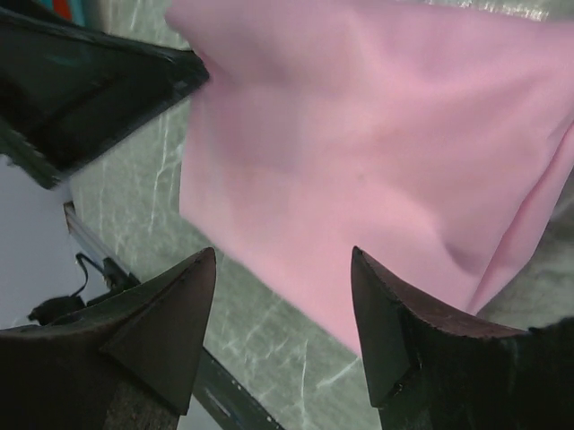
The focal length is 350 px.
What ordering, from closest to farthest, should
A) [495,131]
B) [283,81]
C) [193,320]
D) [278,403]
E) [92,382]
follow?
[92,382], [193,320], [495,131], [283,81], [278,403]

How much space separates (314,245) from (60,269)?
0.780 meters

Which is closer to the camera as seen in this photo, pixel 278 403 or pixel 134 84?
pixel 134 84

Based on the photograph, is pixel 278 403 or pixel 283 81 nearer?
pixel 283 81

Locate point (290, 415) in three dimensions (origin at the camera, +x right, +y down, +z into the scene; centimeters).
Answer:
(-0.4, 21.2, 36.7)

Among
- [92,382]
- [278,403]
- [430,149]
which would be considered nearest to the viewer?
[92,382]

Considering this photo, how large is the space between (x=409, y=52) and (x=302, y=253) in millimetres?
129

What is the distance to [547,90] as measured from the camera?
123mm

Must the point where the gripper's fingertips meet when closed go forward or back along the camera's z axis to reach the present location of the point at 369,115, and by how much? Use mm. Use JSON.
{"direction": "forward", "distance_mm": 26}

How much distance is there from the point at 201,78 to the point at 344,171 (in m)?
0.089

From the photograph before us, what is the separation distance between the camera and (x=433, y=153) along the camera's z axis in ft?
0.530

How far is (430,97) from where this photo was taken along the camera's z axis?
5.97 inches

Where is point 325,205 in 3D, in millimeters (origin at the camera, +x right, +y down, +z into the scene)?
(19, -5, 211)

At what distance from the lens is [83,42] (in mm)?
143

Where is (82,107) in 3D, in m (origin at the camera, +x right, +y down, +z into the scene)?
(-0.090, -0.046, 0.149)

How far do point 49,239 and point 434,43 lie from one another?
831 millimetres

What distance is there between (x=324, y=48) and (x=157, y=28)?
21.8 centimetres

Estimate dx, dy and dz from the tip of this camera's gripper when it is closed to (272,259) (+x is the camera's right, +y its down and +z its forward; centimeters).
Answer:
(-1.0, 1.3, 9.2)

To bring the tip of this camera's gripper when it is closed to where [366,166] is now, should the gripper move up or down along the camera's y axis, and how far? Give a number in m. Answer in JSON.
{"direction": "up", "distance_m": 0.044}

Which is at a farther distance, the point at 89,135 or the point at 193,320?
the point at 89,135

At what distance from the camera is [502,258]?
14.8cm

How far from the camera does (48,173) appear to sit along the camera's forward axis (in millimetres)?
144

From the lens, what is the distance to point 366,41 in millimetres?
161

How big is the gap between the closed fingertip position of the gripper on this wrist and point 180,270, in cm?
4.8

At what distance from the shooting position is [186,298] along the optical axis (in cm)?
11.0

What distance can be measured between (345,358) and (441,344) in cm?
24.6

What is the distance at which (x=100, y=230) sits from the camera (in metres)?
0.618
